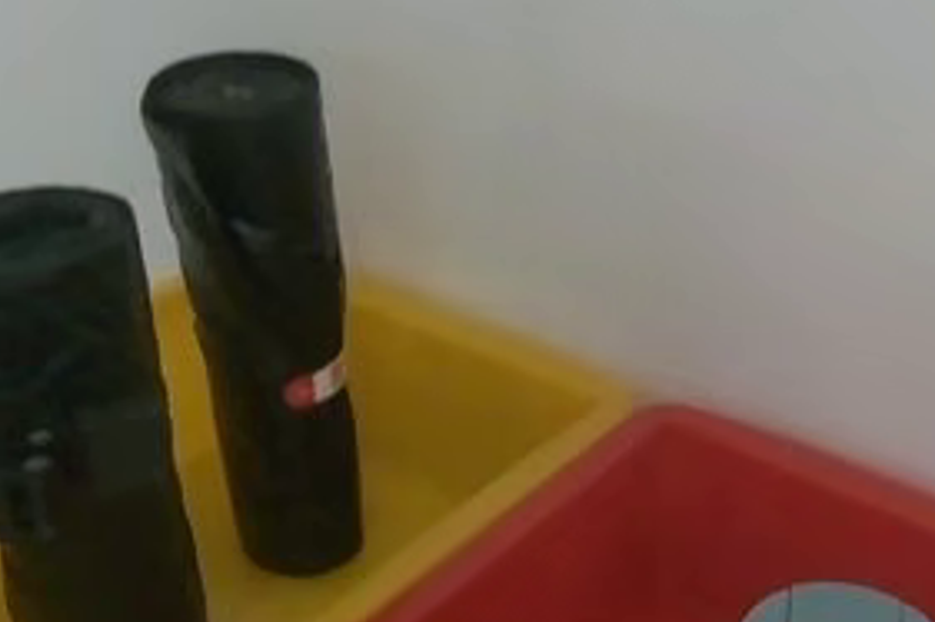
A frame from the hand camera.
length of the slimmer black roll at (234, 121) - 6.4 inches
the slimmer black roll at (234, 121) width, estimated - 1.6 inches
